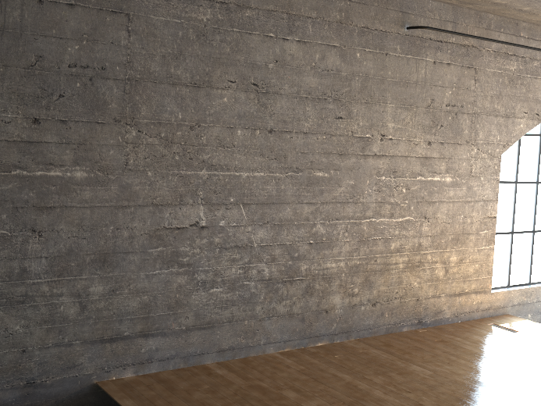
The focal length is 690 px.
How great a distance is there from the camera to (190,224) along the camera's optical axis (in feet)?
13.6

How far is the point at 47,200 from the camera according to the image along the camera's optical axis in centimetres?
362

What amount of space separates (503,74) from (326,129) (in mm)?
1946

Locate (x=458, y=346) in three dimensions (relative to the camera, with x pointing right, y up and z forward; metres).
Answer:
(1.35, -1.02, 5.07)

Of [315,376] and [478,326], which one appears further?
[478,326]

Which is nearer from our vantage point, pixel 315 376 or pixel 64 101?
pixel 64 101

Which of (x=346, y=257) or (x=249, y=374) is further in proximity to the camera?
(x=346, y=257)

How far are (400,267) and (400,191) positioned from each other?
0.58m

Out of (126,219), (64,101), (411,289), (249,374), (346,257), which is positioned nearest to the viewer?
(64,101)

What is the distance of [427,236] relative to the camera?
539cm

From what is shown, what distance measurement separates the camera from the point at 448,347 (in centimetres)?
502

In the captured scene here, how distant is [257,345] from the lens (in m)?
4.55

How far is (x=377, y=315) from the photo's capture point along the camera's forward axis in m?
5.17

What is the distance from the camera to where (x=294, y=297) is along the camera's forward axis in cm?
469

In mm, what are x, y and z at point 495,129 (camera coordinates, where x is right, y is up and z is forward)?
(1864, 608, 5729)

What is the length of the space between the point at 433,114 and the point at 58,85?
2.91 metres

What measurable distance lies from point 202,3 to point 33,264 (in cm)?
176

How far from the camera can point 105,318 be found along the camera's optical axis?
390 cm

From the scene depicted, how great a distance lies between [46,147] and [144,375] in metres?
1.45

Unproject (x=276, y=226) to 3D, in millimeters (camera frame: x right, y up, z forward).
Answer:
(40, -154, 4528)

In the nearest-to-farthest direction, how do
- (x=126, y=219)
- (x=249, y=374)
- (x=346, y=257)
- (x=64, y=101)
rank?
(x=64, y=101), (x=126, y=219), (x=249, y=374), (x=346, y=257)

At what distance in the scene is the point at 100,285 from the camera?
3859 mm

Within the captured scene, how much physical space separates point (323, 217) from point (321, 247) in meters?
0.21
